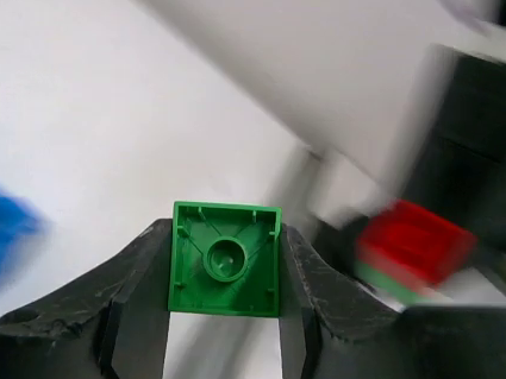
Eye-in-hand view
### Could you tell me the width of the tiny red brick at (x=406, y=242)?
roughly 5 centimeters

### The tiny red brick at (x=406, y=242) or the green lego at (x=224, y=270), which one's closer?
The green lego is closer.

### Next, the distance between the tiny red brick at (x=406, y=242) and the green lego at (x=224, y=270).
It comes to 12 centimeters.

